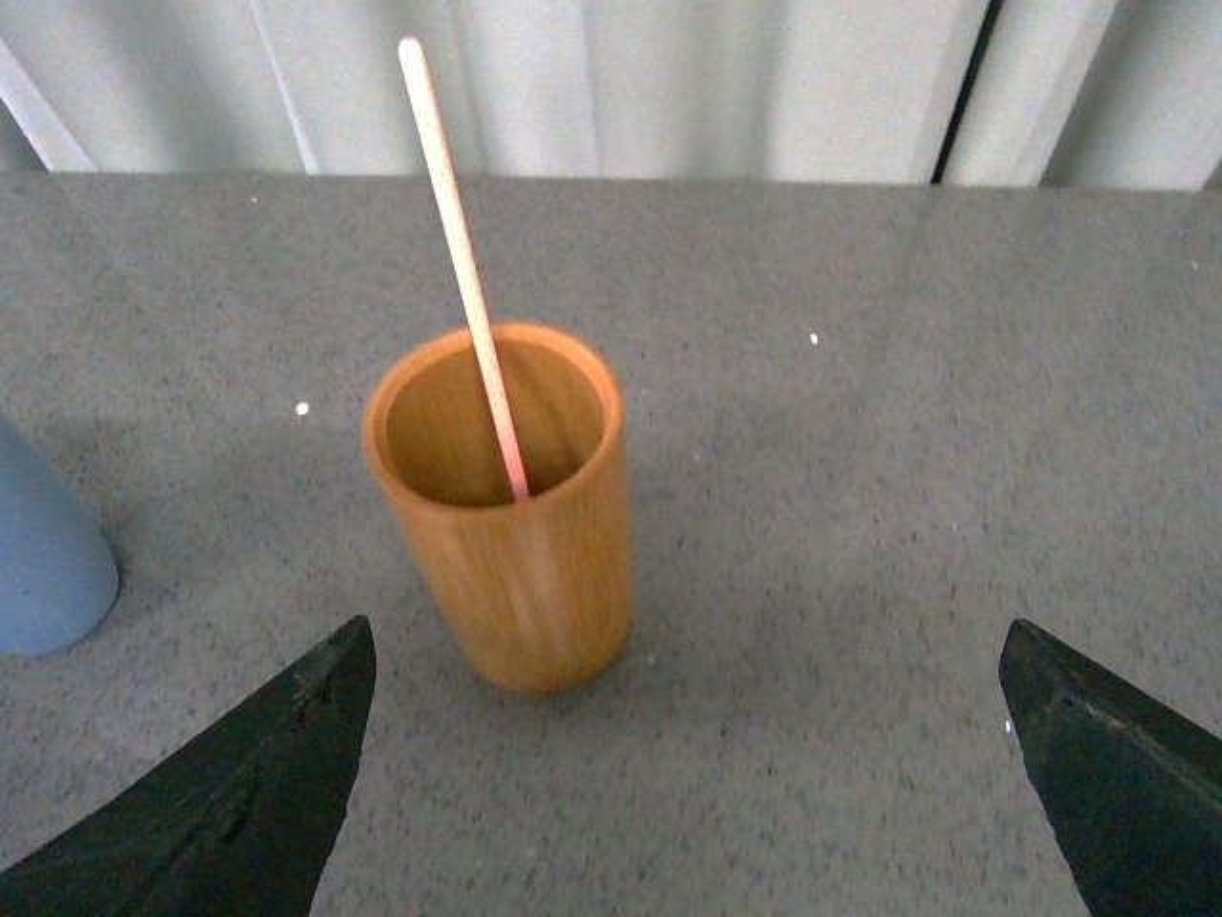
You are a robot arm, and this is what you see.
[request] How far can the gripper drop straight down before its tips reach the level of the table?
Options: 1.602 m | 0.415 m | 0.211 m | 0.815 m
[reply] 0.211 m
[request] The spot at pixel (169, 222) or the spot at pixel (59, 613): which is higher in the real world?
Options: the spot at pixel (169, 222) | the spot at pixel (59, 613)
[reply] the spot at pixel (59, 613)
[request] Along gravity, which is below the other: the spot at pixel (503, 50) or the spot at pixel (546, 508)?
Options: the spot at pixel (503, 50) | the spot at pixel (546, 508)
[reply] the spot at pixel (503, 50)
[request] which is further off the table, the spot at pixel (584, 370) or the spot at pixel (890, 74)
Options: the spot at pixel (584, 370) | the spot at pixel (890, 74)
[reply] the spot at pixel (584, 370)
